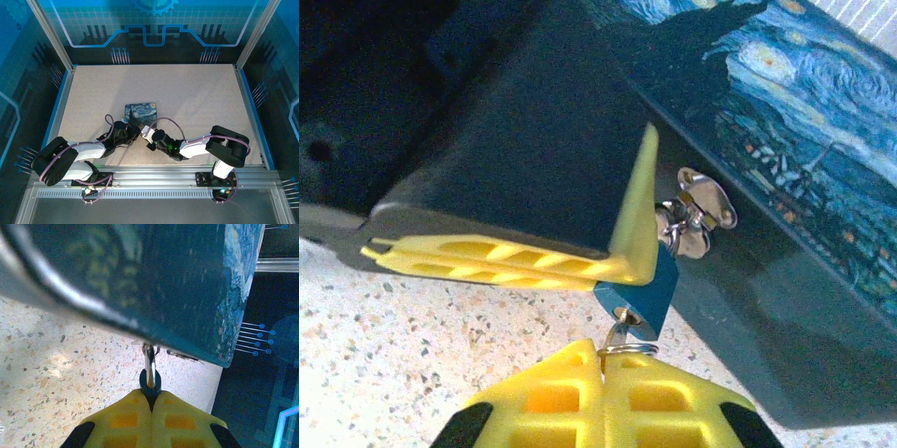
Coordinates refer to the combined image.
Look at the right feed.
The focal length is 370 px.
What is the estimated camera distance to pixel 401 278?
5.55 inches

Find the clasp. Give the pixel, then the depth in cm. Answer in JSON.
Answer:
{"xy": [701, 208], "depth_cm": 10.9}

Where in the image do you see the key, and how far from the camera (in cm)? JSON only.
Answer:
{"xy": [620, 331], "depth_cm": 9.3}

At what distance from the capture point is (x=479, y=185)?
0.05m

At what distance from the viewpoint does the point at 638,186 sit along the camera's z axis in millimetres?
74

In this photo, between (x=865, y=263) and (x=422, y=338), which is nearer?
(x=865, y=263)

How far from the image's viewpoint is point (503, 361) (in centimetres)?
13.3

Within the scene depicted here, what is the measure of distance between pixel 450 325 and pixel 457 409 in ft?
0.10

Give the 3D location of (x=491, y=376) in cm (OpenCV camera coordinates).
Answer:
(-3.8, 5.3, 12.9)

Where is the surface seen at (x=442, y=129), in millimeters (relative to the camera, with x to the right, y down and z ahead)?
(-21, -13, 49)

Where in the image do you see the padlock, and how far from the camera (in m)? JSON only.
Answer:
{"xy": [643, 290], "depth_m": 0.093}

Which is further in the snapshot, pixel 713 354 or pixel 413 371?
pixel 713 354

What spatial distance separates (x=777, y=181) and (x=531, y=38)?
75 mm

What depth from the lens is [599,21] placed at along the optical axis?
12.6 centimetres

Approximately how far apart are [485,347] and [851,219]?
12.5cm

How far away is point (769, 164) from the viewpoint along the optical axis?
0.340ft

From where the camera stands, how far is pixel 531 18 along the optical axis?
0.06 m

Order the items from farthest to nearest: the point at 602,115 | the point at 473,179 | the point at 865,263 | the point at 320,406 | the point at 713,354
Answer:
the point at 713,354 → the point at 320,406 → the point at 865,263 → the point at 602,115 → the point at 473,179

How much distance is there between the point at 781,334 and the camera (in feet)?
0.37

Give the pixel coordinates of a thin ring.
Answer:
[627,349]

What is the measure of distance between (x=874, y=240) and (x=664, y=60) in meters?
0.08
